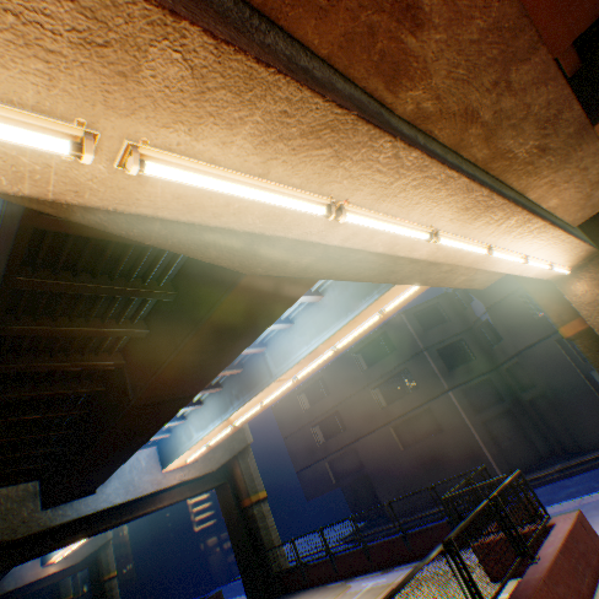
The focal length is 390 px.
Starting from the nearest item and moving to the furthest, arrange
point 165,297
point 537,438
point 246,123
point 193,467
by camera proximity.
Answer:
point 246,123
point 165,297
point 193,467
point 537,438

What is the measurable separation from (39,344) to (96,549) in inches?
1579

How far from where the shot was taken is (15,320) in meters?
8.56

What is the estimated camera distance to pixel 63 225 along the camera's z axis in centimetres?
654

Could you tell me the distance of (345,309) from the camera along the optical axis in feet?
41.7

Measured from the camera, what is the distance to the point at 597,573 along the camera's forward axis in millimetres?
9030

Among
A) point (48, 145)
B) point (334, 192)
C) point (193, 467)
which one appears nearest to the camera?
point (48, 145)

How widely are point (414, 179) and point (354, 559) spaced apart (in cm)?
1942

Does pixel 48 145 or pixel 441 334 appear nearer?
pixel 48 145

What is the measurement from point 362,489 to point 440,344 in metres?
16.9

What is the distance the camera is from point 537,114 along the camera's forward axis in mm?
5368

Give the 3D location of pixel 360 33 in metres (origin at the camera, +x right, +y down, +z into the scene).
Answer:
(0.55, -2.44, 3.45)

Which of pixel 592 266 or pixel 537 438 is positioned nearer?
pixel 592 266

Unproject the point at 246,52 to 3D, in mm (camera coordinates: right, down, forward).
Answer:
(-332, -1528, 2306)

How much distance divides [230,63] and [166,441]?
21436 mm

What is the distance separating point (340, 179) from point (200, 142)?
5.01 feet

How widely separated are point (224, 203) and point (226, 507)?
990 inches

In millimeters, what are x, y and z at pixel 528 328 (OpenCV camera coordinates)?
(13170, 1576, 23212)

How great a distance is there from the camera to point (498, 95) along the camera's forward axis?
4.66 m

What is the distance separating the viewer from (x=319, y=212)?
3893 mm

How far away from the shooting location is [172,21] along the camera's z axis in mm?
1997

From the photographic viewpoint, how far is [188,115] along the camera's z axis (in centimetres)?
252

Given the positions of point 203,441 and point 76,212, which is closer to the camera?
point 76,212
